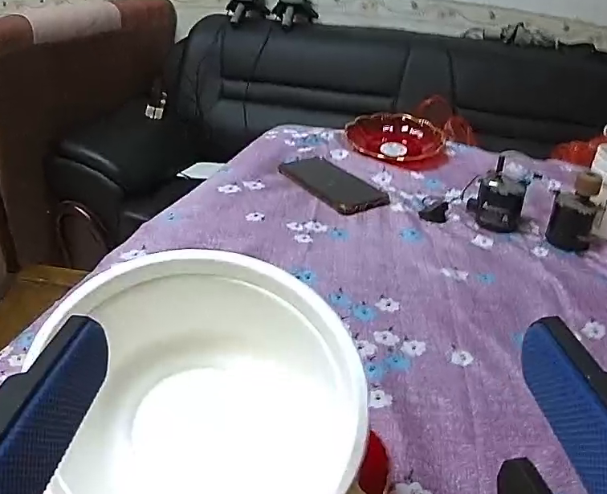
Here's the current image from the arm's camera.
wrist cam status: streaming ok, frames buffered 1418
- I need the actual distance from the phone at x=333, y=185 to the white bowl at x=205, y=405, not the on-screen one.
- around 0.447 m
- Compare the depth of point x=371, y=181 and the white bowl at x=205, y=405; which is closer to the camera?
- the white bowl at x=205, y=405
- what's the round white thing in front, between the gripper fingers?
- It's a white bowl.
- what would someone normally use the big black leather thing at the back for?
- It's for sitting or lounging on.
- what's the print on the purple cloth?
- white and blue flowers
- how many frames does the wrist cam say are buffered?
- The wrist cam reports 1418 frames buffered.
